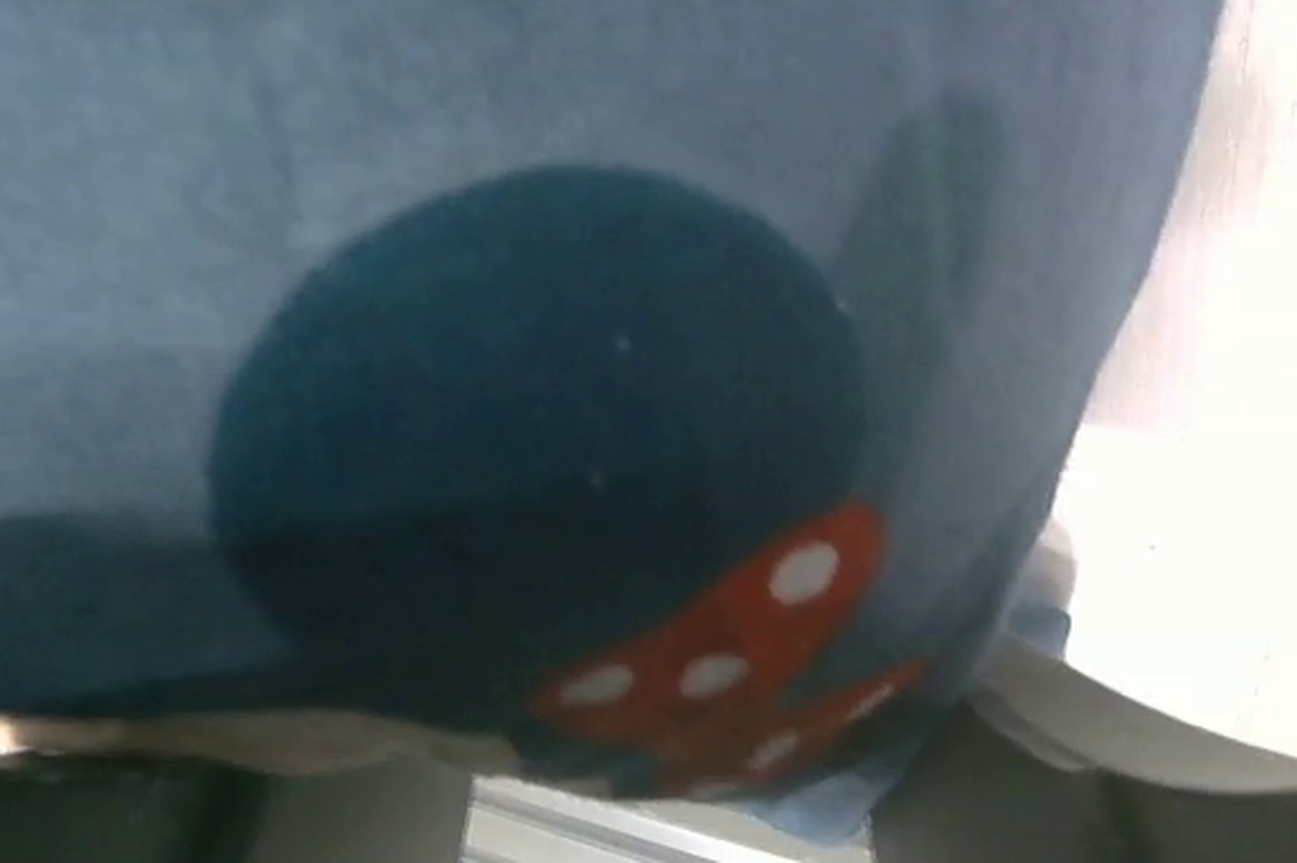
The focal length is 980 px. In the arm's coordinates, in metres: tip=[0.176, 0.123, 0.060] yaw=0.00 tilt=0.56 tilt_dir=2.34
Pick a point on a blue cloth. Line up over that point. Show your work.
Blue cloth: at (425, 247)
Going straight down, the gripper lands at: (769, 426)
Offset right in the picture ≈ 0.014 m (as if seen from straight overhead; perspective puts the point's pixel left of the landing spot)
Offset up in the picture ≈ 0.069 m
Picture right, in the arm's axes = (cos(yaw), sin(yaw)) = (cos(0.00), sin(0.00)) = (1.000, 0.000)
Picture up, in the arm's axes = (-sin(yaw), cos(yaw)) = (0.000, 1.000)
Move = offset right × picture right + offset up × picture up = 0.014 × (1.000, 0.000) + 0.069 × (0.000, 1.000) = (0.014, 0.069) m
Target = tip + move = (0.176, 0.123) + (0.014, 0.069) = (0.190, 0.192) m
Distance to move = √(0.014² + 0.069²) = 0.070 m
Lined up before moving (within 0.02 m)? 0.070 ≥ 0.02, so no
